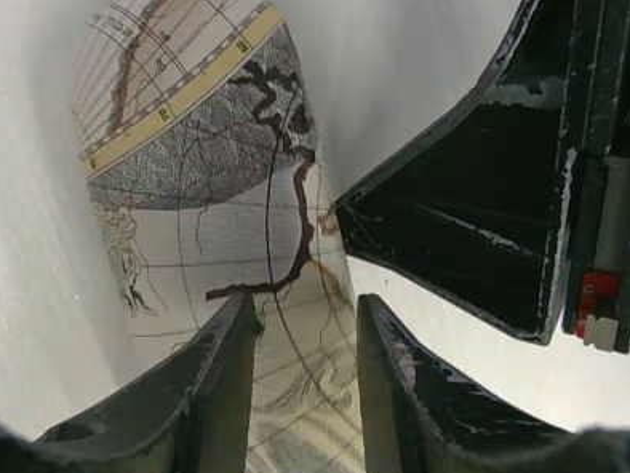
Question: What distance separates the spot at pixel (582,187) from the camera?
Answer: Roughly 13.4 cm

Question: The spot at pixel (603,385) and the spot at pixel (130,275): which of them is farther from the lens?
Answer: The spot at pixel (603,385)

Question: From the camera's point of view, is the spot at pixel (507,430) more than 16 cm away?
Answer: No

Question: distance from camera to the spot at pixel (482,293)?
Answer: Roughly 16.9 cm

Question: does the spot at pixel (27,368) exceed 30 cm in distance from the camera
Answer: No

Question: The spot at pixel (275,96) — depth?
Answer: Roughly 15.0 cm

